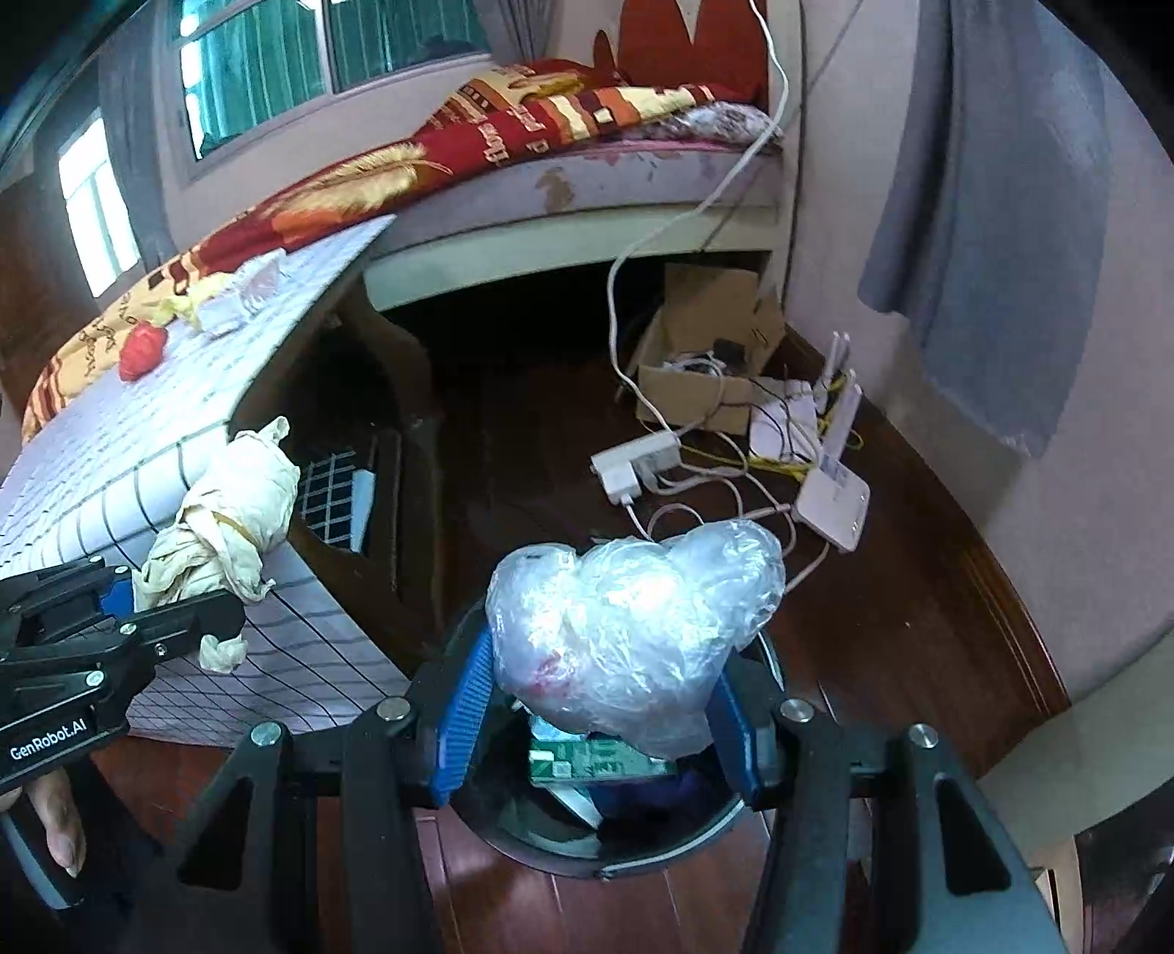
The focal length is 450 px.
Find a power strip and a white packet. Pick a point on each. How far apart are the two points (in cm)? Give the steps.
Power strip: at (635, 463), depth ≈ 67.2 cm
White packet: at (243, 294), depth ≈ 25.6 cm
Difference in the image plane ≈ 36.9 cm
Depth difference = 67.2 - 25.6 = 41.6 cm
Straight-line distance = √(difference in the image plane² + depth difference²) = √(36.9² + 41.6²) = 55.6 cm
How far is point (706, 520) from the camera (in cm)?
64.7
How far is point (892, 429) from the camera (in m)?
0.652
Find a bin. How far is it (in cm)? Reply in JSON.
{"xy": [661, 852], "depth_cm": 19.6}
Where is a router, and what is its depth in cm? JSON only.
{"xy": [833, 500], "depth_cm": 60.4}
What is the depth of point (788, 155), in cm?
58.8
